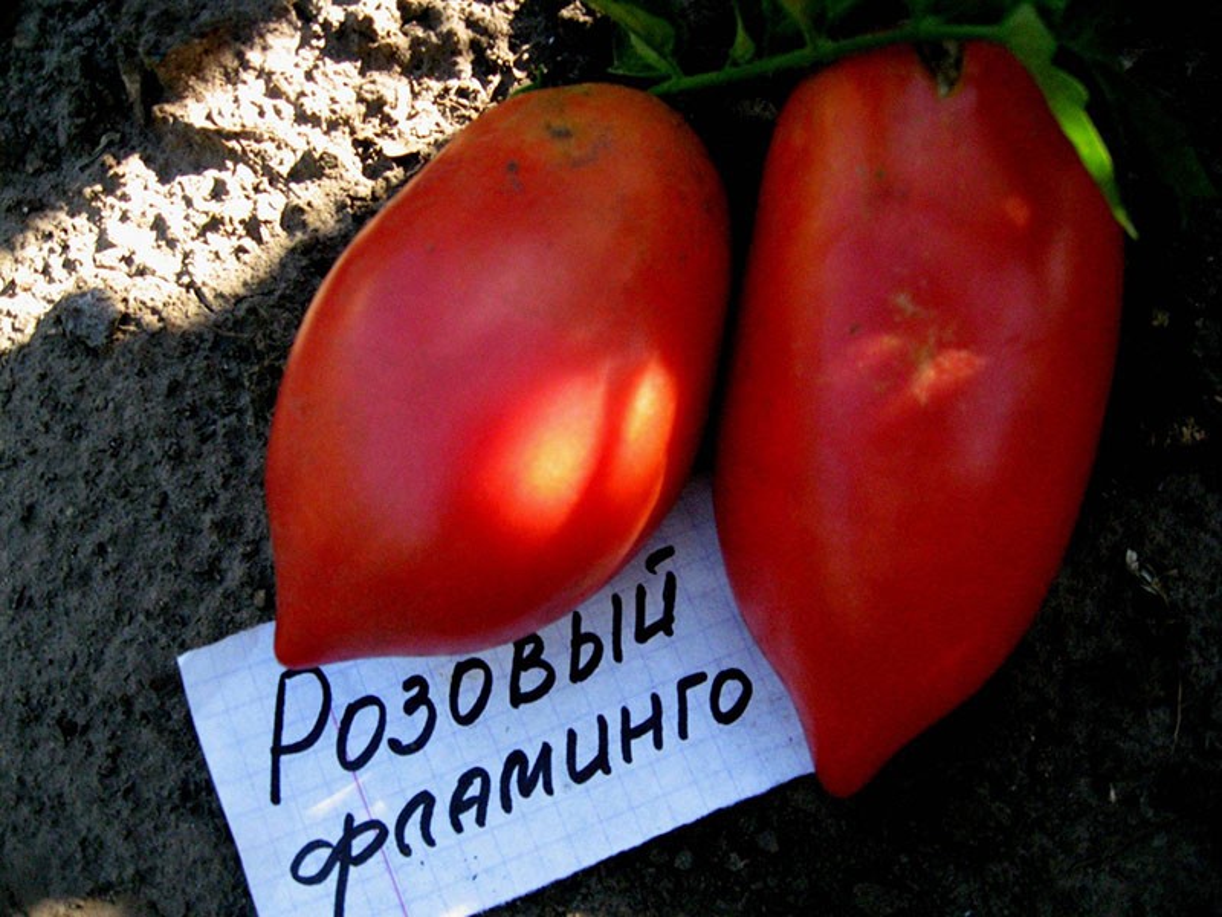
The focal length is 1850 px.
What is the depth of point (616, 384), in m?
0.27
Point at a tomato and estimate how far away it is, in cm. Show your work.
Position in the image: (909, 393)
Endpoints: (854, 790), (970, 45)
Apparent size = √((970 - 854)² + (790 - 45)²) = 754 px
Physical size ≈ 11.2 cm
Depth = focal length · physical size / apparent size = 1850 · 11.2 / 754 = 27.5 cm
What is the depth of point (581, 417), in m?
0.27
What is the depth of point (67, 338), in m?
0.34
